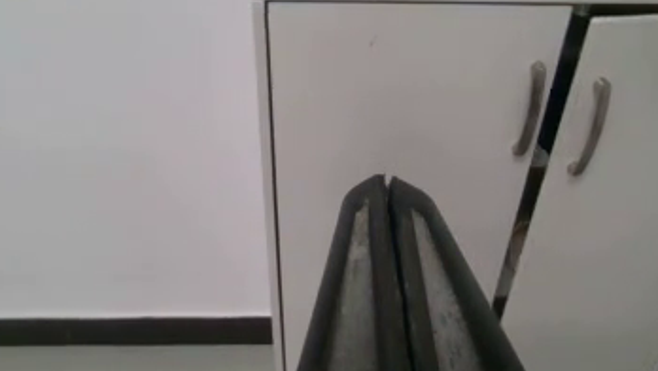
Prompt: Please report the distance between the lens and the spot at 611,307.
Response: 81.8 cm

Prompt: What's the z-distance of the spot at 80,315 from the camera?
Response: 123.2 cm

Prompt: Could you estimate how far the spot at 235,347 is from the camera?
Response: 128.3 cm

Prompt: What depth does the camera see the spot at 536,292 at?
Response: 79.3 cm

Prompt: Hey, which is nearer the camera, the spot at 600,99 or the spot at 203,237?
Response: the spot at 600,99

